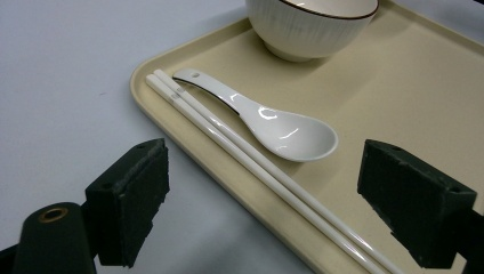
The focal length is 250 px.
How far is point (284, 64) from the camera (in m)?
0.24
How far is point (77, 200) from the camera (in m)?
0.14
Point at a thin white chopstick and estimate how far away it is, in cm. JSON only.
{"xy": [159, 86], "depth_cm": 19.1}
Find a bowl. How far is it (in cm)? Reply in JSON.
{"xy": [306, 29], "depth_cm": 19.4}
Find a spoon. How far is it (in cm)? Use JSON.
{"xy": [295, 135], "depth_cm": 17.8}
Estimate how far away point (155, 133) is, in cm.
17.6
